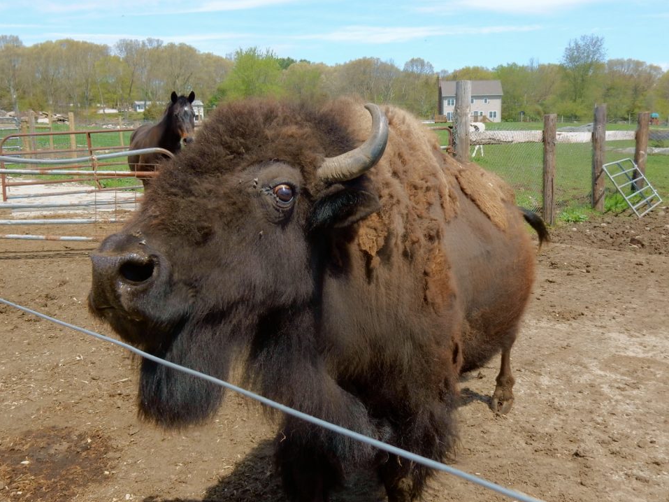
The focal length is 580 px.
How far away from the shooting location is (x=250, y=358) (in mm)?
2942

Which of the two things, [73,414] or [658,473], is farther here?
[73,414]

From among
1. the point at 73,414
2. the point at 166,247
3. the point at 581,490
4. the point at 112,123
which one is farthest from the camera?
the point at 112,123

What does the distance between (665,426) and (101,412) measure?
192 inches

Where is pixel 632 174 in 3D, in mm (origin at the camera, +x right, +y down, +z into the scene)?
(7706, -1980, 14985)

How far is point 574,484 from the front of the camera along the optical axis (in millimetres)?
4110

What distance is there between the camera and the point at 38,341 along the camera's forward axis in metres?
6.63

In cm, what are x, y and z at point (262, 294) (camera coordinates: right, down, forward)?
(-34, 20, 269)

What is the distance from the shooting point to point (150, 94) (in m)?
61.0

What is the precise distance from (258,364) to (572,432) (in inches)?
126

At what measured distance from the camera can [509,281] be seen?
183 inches

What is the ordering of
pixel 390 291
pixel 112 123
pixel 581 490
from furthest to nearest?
pixel 112 123 → pixel 581 490 → pixel 390 291

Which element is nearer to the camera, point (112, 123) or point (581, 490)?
point (581, 490)

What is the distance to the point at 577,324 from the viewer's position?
727 cm

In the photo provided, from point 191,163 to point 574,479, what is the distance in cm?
350

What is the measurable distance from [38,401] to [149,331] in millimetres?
3534

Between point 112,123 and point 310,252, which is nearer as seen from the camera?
point 310,252

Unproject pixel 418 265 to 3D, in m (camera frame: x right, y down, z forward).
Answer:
(0.48, 0.08, 3.33)

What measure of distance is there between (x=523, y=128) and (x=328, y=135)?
1989 cm

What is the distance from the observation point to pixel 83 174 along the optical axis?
9.12m

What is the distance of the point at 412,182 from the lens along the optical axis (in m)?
3.52

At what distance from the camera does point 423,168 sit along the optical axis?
3687mm

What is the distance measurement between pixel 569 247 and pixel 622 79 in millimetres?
57643
